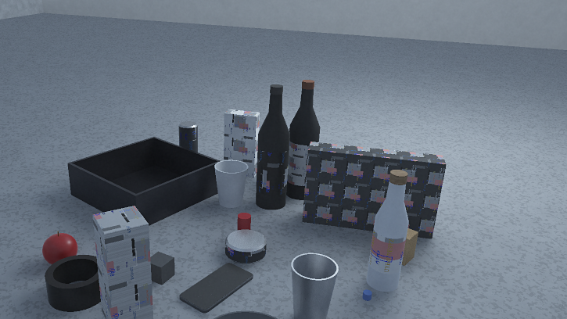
Along the viewing direction, how far away is the phone located at <216, 288>? Round it. -> 91 centimeters.
Say the depth of the spot at <142, 131>. Round it. -> 170 centimeters.
The spot at <386, 283> and the box located at <124, 271>: which of them is farther from the lens? -> The spot at <386, 283>.
The box located at <124, 271> from the cube located at <162, 267>, distance? Round it. -> 17 centimeters.
Give me the depth of the cube located at <162, 267>. Round it. -> 91 centimeters.
What is the distance between the spot at <157, 93> and the spot at <357, 199>, measured point to point? Round it. -> 131 centimeters.
Which of the spot at <159, 141> and the spot at <76, 278> is the camera farther from? -> The spot at <159, 141>.
Which is at a greater distance from the camera, the spot at <238, 129> or the spot at <157, 93>? -> The spot at <157, 93>.
